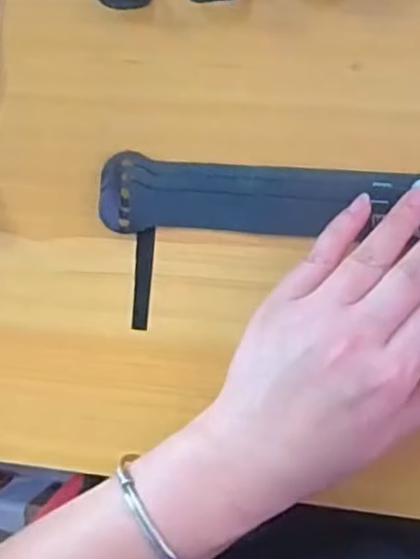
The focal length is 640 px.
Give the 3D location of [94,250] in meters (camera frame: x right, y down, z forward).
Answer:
(-0.059, -0.016, 0.338)

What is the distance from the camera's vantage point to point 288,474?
0.890 ft

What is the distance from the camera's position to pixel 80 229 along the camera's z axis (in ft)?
1.110

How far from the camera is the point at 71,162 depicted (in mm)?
335

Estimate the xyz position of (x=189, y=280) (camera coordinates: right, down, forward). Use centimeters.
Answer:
(-1.0, -0.1, 33.3)

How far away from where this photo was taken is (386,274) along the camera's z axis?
272 millimetres

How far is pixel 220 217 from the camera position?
32.2 cm

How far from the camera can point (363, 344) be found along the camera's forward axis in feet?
0.854

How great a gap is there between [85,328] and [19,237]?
0.192 ft

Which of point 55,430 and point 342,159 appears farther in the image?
point 55,430

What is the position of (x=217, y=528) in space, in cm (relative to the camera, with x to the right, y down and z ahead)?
(0.4, 9.9, 27.6)

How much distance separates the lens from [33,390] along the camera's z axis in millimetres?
354

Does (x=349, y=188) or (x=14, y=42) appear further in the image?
(x=14, y=42)

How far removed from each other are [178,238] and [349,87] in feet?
0.375

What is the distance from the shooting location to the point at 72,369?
1.140ft

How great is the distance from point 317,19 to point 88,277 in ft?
0.573

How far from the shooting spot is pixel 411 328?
0.871ft

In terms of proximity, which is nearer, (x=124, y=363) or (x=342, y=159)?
(x=342, y=159)

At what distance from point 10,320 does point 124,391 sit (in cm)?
7.1

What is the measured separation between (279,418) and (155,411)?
0.092 meters

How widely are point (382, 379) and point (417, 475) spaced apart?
0.266 feet
